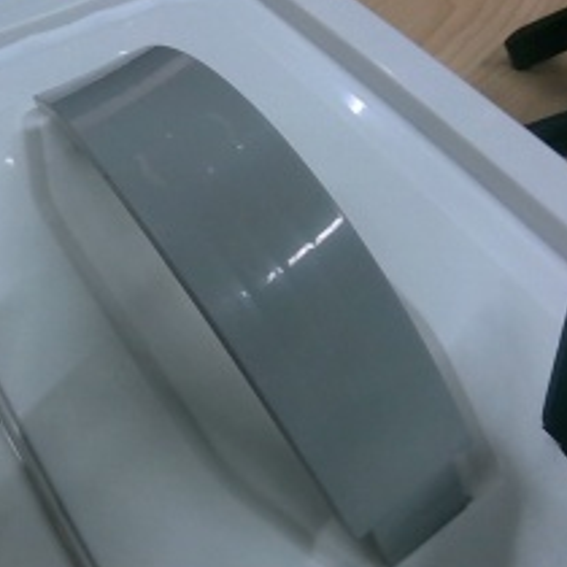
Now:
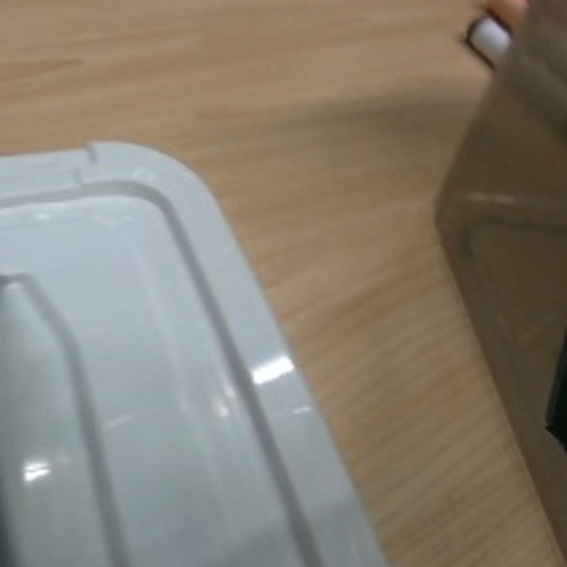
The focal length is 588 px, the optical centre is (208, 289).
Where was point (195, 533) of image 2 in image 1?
out of view
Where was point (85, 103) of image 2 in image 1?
out of view
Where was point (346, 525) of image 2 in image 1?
out of view
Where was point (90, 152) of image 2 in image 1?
out of view
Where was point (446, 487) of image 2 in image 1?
out of view
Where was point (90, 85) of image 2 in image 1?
out of view
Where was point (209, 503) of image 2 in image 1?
out of view
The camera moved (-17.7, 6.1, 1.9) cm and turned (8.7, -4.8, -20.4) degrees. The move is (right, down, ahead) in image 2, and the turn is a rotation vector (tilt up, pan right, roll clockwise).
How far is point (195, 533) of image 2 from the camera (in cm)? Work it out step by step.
Match in image 1: out of view, so can't triangulate
Depth ~ 15.0 cm
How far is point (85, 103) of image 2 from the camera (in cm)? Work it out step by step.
Match in image 1: out of view, so can't triangulate
Depth ~ 25.1 cm
